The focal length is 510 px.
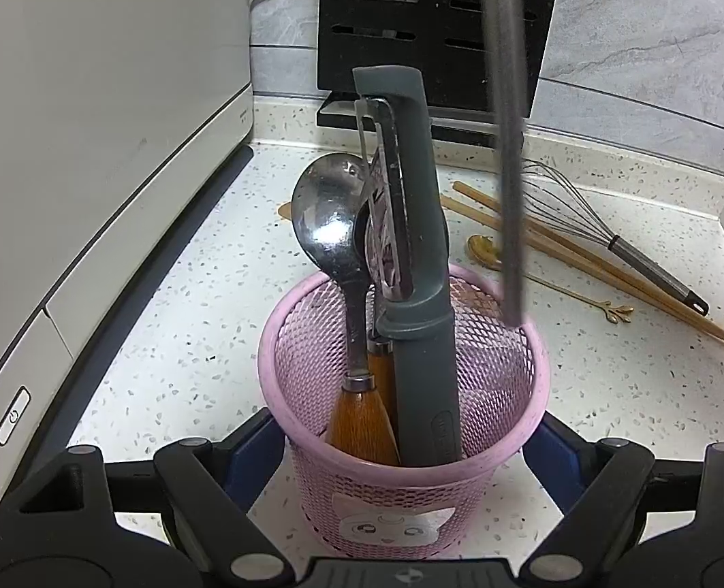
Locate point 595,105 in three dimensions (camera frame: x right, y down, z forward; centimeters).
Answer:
(19.6, -16.2, 37.9)

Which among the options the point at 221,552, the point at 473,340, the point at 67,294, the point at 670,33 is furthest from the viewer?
the point at 670,33

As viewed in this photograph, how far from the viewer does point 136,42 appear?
0.761 ft

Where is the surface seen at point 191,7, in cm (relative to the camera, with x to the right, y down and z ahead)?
(-11.3, -18.2, 27.5)

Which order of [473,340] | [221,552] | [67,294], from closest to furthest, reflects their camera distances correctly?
[221,552]
[473,340]
[67,294]

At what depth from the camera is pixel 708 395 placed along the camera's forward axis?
0.836ft

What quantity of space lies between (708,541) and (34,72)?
0.824 ft

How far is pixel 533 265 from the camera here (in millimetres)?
338

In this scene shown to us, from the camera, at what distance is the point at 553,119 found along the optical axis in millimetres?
398

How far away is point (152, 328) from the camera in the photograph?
0.287 m

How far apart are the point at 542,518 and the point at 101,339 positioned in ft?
0.835

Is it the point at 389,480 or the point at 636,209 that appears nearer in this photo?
the point at 389,480

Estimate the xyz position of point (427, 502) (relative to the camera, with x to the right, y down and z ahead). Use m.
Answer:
(0.017, 0.057, 0.129)

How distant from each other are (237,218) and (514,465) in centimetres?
25.7

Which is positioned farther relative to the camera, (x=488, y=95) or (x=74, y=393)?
(x=488, y=95)

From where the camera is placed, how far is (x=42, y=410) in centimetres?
21.3

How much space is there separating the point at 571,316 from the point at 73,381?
300 mm

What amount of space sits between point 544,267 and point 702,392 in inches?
5.47

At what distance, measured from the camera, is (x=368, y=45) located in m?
0.337

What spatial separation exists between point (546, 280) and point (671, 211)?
0.624 ft

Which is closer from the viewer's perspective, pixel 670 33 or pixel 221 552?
pixel 221 552

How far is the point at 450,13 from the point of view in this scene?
309mm

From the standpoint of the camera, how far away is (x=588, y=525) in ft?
0.213
